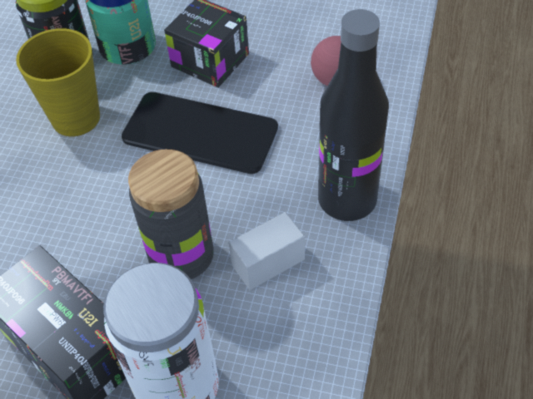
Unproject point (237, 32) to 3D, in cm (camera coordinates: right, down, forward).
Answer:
(-3.2, -18.6, 88.9)

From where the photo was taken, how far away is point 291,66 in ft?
3.025

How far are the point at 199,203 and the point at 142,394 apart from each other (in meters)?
0.165

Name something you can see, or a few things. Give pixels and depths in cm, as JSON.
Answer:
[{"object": "box", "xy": [207, 41], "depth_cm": 86.6}, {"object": "block", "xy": [267, 250], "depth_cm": 72.5}]

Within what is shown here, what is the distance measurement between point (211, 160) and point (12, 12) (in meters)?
0.361

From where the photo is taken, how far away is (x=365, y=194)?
0.762 m

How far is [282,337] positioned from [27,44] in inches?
15.70

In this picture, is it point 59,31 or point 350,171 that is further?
point 59,31

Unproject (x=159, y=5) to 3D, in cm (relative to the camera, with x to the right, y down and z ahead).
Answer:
(-13.3, -24.2, 99.4)

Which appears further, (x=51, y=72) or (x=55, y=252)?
(x=51, y=72)

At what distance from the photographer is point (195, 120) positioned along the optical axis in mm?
868

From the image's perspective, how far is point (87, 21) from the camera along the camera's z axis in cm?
98.2

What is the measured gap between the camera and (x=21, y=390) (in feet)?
2.295

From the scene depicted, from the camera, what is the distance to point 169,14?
0.984 m

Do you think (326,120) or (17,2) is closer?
(326,120)

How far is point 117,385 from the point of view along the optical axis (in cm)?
69.7

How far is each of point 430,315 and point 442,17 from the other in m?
0.881

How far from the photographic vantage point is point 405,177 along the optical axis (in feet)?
5.841
